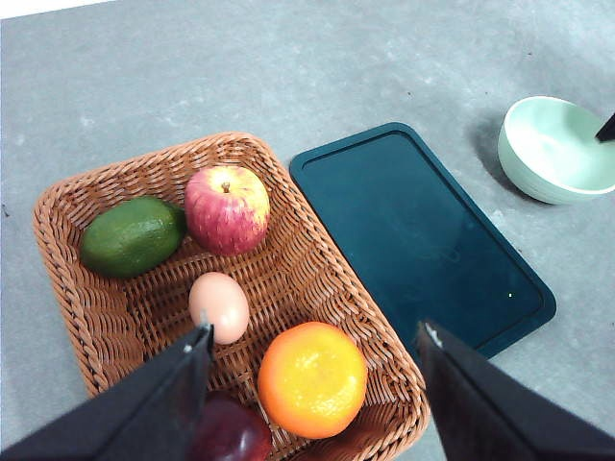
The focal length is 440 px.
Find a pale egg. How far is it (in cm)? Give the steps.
Pixel: (218, 302)
Edge pixels: (194, 283), (245, 329)
Apparent size = sqrt((245 - 194)^2 + (329 - 283)^2) = 69 px
Actual size ≈ 5.4 cm
Depth = focal length * actual size / apparent size = 440 * 5.4 / 69 = 34.4 cm
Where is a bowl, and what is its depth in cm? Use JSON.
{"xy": [553, 158], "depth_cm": 53.5}
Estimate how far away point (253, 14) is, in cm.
61.1
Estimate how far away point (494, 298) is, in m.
0.42
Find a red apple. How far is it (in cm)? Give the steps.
Pixel: (227, 199)
Edge pixels: (227, 166), (227, 254)
Apparent size = 254 - 166 = 88 px
Actual size ≈ 7.5 cm
Depth = focal length * actual size / apparent size = 440 * 7.5 / 88 = 37.5 cm
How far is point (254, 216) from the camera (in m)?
0.36
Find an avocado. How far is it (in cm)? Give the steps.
Pixel: (129, 239)
Edge pixels: (116, 206), (149, 268)
Apparent size = sqrt((149 - 116)^2 + (268 - 206)^2) = 70 px
Actual size ≈ 5.6 cm
Depth = focal length * actual size / apparent size = 440 * 5.6 / 70 = 35.2 cm
